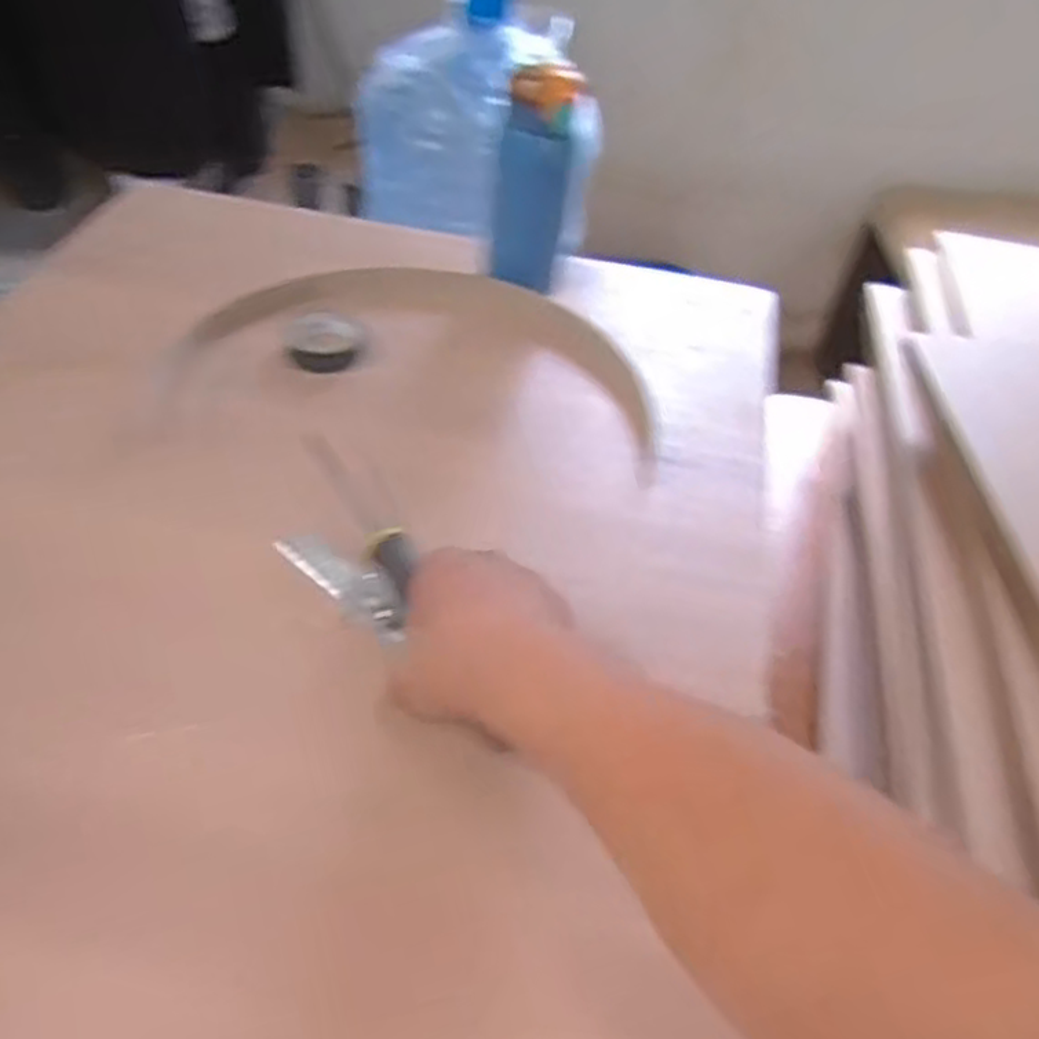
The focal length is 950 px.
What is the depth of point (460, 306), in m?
0.71
